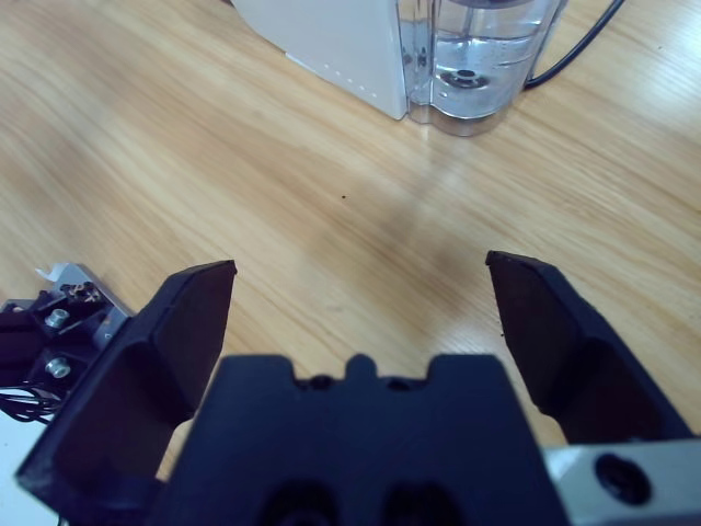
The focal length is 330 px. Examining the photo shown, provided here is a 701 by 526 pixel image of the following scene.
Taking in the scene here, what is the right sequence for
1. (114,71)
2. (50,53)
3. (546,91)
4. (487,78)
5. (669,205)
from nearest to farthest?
(487,78) → (669,205) → (546,91) → (114,71) → (50,53)

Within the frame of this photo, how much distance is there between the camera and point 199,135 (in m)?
0.299

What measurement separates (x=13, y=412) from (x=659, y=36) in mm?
576

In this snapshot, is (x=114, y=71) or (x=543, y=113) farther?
(x=114, y=71)

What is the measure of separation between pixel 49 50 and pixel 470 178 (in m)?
0.488

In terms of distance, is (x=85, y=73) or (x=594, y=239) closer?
(x=594, y=239)

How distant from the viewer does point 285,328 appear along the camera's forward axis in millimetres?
266

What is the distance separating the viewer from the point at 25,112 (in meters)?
0.350

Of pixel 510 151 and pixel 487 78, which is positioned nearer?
pixel 487 78

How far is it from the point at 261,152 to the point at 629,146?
0.933ft

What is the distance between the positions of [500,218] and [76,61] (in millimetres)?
466

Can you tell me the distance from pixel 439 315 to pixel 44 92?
485 mm

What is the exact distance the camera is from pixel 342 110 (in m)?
0.274

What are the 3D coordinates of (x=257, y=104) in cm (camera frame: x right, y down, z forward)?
(-9.1, -15.5, 29.0)

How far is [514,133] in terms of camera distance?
9.61 inches

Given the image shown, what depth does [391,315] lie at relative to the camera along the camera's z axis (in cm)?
25.0

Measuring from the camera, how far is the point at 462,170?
0.249 meters

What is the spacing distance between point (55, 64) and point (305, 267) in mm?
385

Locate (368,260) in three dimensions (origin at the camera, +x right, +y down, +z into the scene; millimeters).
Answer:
(7, -14, 258)

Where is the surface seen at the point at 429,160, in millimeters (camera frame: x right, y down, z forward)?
(55, -92, 255)

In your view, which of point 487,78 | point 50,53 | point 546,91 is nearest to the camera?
point 487,78

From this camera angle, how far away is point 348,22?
0.187 meters

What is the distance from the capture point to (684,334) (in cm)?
21.1
